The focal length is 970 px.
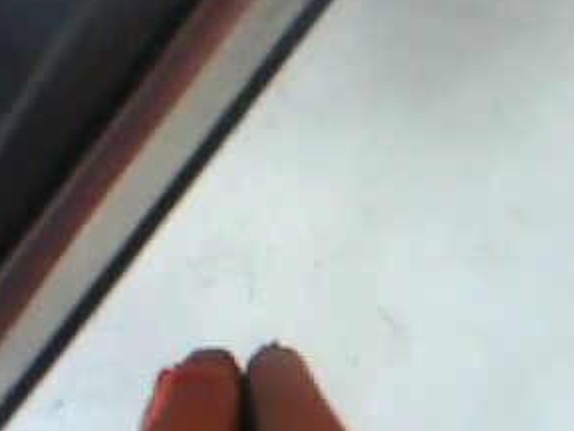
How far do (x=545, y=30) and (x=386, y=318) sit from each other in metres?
0.06

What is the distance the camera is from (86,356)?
17.7 centimetres

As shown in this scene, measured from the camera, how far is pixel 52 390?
178 millimetres

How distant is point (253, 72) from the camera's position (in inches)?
6.61

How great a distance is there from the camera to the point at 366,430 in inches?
7.28

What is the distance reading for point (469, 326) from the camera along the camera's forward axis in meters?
0.18

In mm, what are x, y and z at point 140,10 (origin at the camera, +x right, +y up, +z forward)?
(-25, 35, 164)

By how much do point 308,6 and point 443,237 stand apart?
0.157 ft

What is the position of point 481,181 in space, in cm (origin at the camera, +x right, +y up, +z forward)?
(3.4, 0.6, 17.6)

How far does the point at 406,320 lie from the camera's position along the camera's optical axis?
181mm

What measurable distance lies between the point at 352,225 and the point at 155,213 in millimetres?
35

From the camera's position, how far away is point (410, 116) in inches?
6.78

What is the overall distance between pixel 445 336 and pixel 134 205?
0.202 feet

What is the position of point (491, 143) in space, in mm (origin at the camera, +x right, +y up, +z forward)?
(36, 13, 175)

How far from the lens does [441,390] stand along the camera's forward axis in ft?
0.60

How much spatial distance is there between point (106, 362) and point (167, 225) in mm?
28

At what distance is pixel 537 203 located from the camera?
0.18 meters

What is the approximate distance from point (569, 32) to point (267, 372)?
0.10 meters
